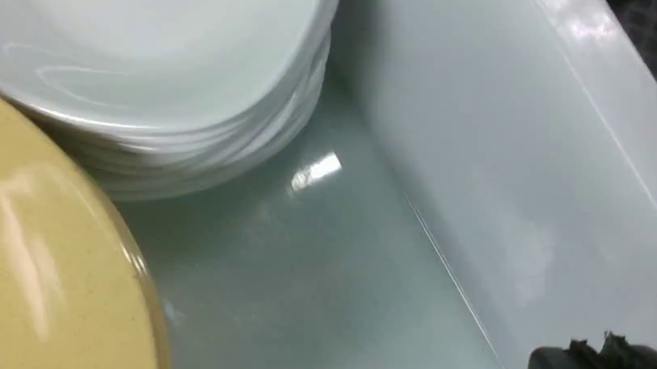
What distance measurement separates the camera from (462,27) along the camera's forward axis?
0.23 meters

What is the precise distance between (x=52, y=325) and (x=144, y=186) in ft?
0.19

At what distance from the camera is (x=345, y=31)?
0.30 metres

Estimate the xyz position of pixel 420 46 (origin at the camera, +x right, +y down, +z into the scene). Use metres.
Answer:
(0.032, -0.048, 0.255)

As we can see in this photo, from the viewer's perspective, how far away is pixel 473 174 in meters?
0.27

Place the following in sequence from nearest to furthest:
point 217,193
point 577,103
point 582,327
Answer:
point 577,103 < point 582,327 < point 217,193

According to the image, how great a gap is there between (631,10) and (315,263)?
0.656 feet

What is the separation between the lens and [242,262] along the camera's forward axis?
0.31m

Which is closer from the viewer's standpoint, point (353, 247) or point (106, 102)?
point (106, 102)

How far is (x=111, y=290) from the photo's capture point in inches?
8.24

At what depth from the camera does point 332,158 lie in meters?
0.33

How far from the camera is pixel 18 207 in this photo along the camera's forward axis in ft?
0.73

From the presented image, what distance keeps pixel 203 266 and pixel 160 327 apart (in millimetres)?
97

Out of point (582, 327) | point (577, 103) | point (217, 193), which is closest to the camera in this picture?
point (577, 103)

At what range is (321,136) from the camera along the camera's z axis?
0.33 m

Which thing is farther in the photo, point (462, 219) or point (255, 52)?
point (462, 219)

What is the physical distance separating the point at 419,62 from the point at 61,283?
0.465 ft

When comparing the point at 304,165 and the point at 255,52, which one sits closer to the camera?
the point at 255,52

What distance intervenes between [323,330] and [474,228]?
0.08 m

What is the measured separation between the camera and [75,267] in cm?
21.9

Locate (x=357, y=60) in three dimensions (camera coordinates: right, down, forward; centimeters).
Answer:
(1.2, -5.2, 30.8)

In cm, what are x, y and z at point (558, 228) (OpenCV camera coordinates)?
(7.2, 1.4, 23.0)

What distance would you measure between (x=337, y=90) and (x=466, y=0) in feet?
0.40
